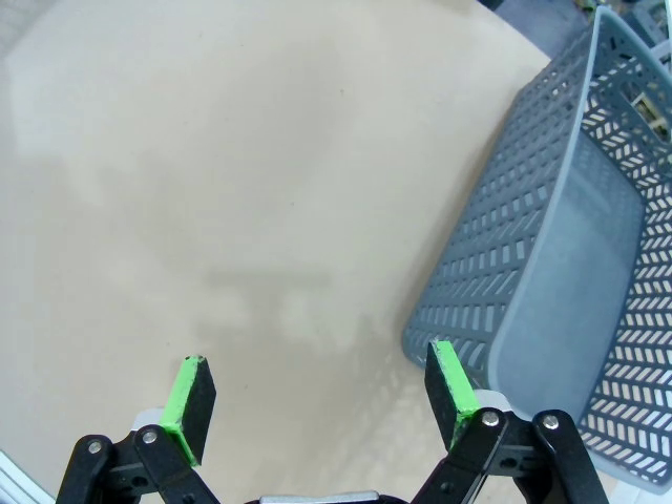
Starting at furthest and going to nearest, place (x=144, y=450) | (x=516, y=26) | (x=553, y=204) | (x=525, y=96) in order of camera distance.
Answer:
(x=516, y=26), (x=525, y=96), (x=553, y=204), (x=144, y=450)

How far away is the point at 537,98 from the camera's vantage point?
24.4 centimetres

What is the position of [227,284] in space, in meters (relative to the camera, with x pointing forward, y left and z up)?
(0.240, 0.070, -0.015)

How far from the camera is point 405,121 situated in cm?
27.9

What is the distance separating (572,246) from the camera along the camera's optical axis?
0.294 metres

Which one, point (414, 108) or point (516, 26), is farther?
point (516, 26)

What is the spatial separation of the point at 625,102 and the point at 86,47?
1.551 feet

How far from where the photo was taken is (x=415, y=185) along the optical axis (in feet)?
0.897

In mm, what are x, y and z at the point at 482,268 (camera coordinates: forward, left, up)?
(192, -77, -4)

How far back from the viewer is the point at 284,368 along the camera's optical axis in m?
0.241

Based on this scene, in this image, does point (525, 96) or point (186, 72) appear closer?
point (186, 72)

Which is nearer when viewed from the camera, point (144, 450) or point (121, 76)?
point (144, 450)

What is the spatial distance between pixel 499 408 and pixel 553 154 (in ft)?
0.455

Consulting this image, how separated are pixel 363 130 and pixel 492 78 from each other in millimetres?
147

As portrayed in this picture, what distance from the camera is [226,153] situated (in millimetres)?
250

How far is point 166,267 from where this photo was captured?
0.768ft

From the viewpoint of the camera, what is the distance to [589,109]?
28.7cm

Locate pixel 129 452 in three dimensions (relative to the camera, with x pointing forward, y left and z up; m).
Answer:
(0.085, 0.056, -0.052)

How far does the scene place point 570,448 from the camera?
7.6cm

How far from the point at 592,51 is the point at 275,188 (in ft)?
0.762

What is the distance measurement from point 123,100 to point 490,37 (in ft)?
1.106

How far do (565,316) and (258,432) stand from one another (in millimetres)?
261

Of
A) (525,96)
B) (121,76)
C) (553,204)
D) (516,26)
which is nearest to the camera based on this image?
(553,204)
